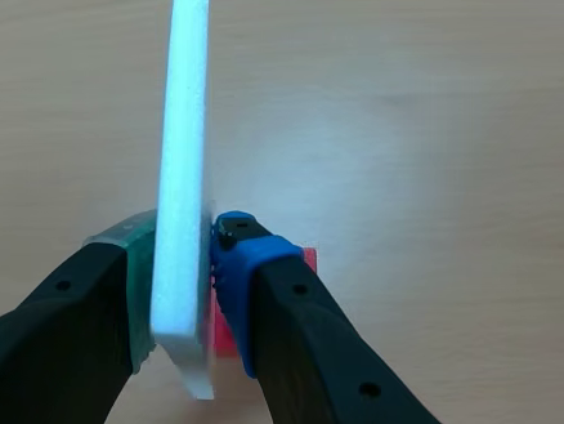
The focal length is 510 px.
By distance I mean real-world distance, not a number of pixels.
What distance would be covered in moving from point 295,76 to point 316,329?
0.17m

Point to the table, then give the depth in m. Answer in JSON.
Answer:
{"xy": [443, 80], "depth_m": 0.232}

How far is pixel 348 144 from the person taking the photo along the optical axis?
0.703ft

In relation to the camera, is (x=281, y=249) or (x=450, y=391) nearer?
(x=281, y=249)

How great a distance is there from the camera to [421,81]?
0.23m

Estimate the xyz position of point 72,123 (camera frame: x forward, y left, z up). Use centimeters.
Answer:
(21.0, 9.0, 3.8)

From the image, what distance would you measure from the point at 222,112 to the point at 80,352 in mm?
149

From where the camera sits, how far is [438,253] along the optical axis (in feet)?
0.64

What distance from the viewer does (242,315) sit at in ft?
0.34

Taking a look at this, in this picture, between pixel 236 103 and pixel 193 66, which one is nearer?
pixel 193 66

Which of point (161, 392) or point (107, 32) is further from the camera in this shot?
point (107, 32)

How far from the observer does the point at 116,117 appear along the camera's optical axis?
0.21 m

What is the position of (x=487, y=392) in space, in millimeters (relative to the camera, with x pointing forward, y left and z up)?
(175, -70, -62)

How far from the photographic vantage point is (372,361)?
0.235ft

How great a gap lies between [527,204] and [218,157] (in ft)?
0.41

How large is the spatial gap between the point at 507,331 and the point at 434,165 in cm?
7.0

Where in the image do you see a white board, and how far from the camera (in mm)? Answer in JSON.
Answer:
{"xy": [183, 130], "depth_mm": 89}

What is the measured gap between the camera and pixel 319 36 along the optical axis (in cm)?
23.9

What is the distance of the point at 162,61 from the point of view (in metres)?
0.23
